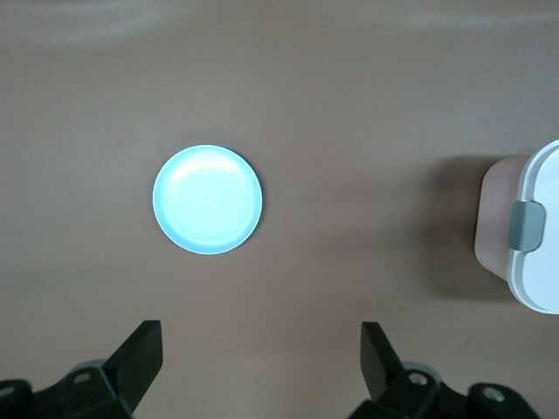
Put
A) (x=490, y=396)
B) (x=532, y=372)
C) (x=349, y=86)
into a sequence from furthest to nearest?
(x=532, y=372)
(x=349, y=86)
(x=490, y=396)

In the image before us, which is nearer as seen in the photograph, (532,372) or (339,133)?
(339,133)

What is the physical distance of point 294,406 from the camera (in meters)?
0.639

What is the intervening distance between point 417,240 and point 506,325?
9.24 inches

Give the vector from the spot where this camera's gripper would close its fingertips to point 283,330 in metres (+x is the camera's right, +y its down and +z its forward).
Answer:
(0.012, 0.153, 0.456)

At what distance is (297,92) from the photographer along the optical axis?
22.32 inches

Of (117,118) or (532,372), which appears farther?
(532,372)

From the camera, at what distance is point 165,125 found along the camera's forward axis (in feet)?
1.886

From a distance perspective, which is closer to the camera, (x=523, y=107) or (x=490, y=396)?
(x=490, y=396)

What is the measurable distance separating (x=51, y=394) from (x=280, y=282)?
20.21 inches

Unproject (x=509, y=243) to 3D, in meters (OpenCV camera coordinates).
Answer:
(0.304, 0.041, 0.449)

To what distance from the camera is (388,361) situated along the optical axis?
116 mm

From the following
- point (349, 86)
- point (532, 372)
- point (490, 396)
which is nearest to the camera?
point (490, 396)

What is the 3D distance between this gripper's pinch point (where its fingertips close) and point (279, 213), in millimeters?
433

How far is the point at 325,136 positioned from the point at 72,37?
17.80 inches

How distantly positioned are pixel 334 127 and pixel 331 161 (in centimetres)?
5.6

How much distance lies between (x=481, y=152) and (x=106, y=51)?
25.93 inches

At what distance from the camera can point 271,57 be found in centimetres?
56.0

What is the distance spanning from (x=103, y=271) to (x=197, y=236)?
186 mm

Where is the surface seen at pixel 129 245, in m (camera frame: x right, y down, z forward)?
(-0.272, 0.058, 0.602)

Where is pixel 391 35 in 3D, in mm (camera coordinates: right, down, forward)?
(181, -294, 555)

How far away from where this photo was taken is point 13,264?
23.89 inches

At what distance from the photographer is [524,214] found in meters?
0.435

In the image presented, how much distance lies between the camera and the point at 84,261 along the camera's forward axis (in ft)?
1.987

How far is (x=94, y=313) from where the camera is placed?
0.618m

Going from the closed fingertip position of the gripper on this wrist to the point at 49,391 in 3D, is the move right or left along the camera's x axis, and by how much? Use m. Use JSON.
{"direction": "left", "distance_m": 0.064}

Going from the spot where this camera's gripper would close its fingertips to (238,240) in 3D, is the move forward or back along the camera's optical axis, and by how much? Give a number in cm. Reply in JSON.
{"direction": "forward", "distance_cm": 42.1}
